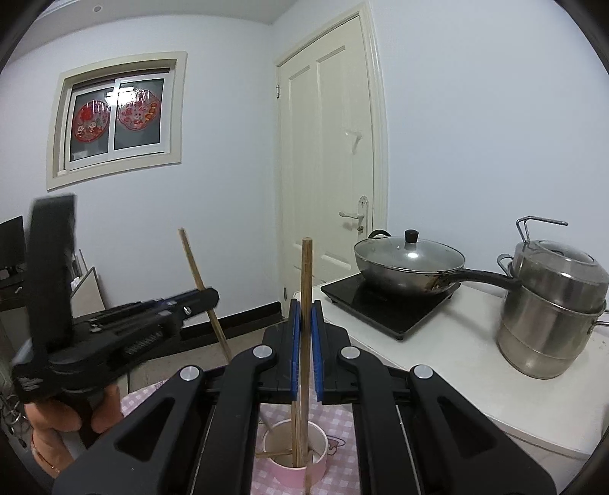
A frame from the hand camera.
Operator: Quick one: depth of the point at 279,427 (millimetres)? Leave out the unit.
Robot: 241
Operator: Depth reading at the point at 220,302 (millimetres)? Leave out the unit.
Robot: 1674
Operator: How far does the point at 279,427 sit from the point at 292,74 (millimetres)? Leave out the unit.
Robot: 1738
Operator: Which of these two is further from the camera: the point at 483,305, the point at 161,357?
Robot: point at 161,357
